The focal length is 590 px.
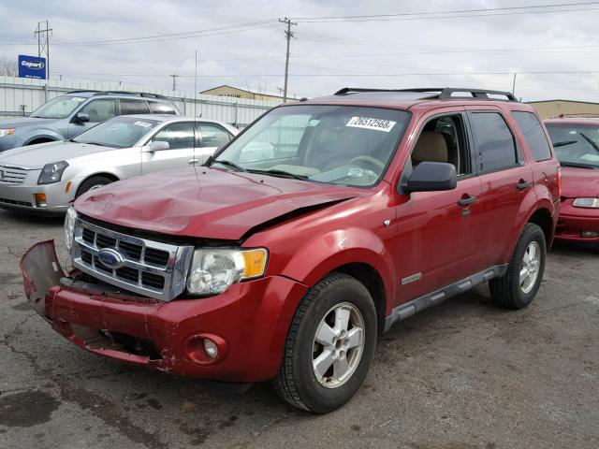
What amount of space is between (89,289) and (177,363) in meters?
0.68

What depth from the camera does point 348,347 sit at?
3299 millimetres

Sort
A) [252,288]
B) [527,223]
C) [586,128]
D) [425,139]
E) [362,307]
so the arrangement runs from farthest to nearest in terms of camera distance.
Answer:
1. [586,128]
2. [527,223]
3. [425,139]
4. [362,307]
5. [252,288]

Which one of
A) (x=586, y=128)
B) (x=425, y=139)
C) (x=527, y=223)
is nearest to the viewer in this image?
(x=425, y=139)

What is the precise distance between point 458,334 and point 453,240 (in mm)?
940

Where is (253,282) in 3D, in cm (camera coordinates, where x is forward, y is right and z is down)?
(280, -22, 27)

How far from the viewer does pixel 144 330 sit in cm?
283

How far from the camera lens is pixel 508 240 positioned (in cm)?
482

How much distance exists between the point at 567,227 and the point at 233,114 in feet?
64.5

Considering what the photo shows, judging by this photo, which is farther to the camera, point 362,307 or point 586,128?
point 586,128

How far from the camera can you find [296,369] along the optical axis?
2988 millimetres

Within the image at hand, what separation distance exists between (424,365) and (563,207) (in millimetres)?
4546

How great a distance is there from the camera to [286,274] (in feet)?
9.48

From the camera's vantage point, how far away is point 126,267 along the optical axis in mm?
3021

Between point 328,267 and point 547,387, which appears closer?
point 328,267

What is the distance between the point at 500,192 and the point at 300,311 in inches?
91.1

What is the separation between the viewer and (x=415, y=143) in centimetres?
390

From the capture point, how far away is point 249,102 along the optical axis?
1040 inches

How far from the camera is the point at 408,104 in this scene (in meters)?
4.12

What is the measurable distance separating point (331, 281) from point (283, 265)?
1.18 ft

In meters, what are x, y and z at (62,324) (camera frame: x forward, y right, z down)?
(3.20, -1.29, 0.54)

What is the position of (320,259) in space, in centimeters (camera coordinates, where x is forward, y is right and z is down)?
(302, 11, 18)

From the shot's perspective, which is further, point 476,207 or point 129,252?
point 476,207
